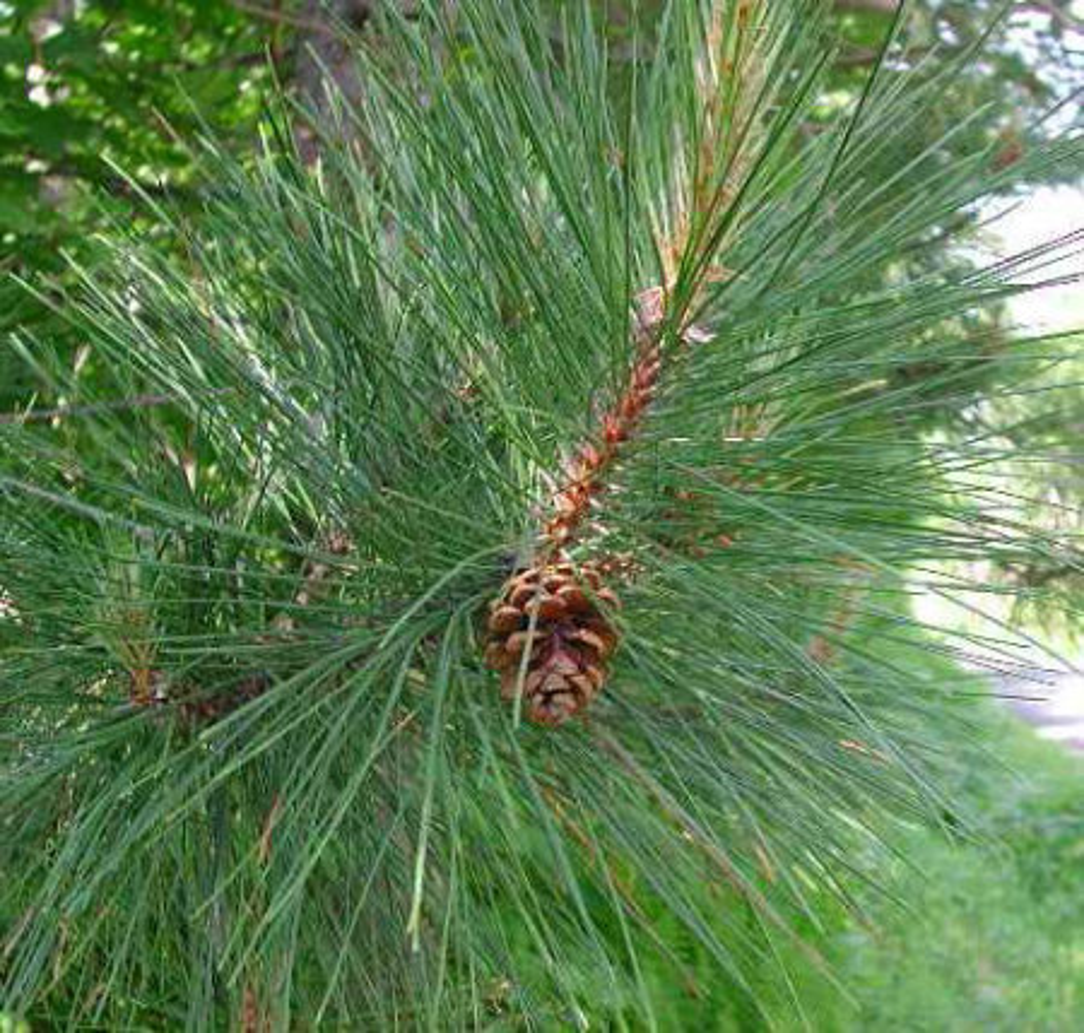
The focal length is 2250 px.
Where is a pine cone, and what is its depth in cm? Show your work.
Position in the image: (552, 639)
Endpoints: (545, 723), (560, 564)
Size in pixels = sqrt((560 - 545)^2 + (723 - 564)^2) = 160 px
True size ≈ 4.8 cm
Depth = focal length * true size / size in pixels = 2250 * 4.8 / 160 = 67.5 cm
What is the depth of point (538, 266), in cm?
68.0
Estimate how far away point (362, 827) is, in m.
0.80
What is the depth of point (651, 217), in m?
0.69
